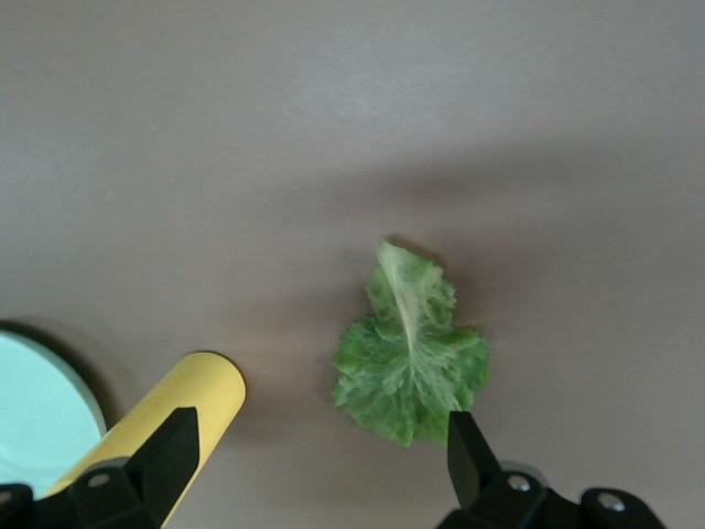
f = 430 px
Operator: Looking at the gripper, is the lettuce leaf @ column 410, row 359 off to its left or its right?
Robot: right
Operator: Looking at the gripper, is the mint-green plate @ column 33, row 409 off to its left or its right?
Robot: left
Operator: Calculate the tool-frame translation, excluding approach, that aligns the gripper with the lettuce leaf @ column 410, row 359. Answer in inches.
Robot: 2 in to the right, 1 in down
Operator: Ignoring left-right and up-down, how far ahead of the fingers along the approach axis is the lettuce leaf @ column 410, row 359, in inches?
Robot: around 6 in
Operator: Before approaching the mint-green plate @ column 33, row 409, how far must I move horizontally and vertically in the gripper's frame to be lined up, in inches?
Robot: 11 in to the left, 4 in down
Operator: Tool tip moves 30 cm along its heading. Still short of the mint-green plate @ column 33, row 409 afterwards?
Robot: no
